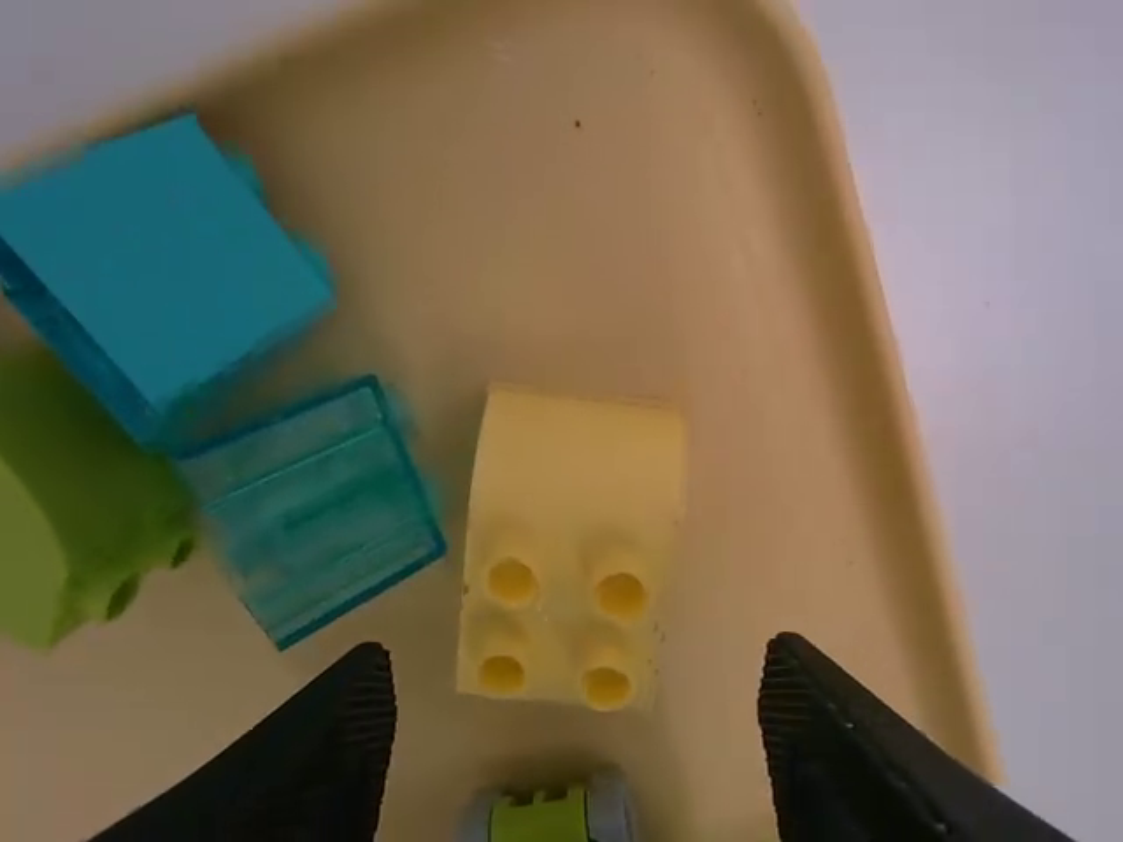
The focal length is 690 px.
### Relative to the blue block @ (x=167, y=264), tell me if the pale yellow sloped block @ (x=576, y=476) is right or left in the image.
right

### For a robot that picked up the pale yellow sloped block @ (x=576, y=476), which way would it carry it to reach the translucent teal block @ (x=316, y=511), left or right in the frame?
left

### To reach the blue block @ (x=167, y=264) in this image, which way should the pale yellow sloped block @ (x=576, y=476) go vertically?
up

### Is the pale yellow sloped block @ (x=576, y=476) narrow enough to grasp if the fingers open to 7 cm?
Yep

### Based on the image, is the translucent teal block @ (x=316, y=511) more than 5 cm across?
Nope

